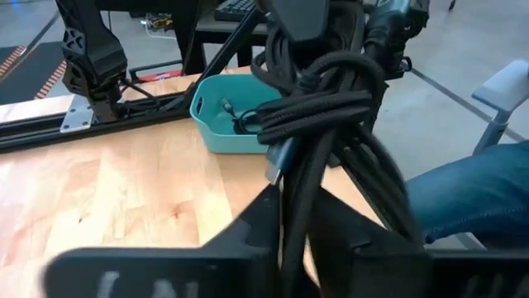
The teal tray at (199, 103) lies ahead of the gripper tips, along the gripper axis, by 35.5 centimetres.
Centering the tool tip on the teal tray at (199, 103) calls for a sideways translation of 12.4 centimetres to the left.
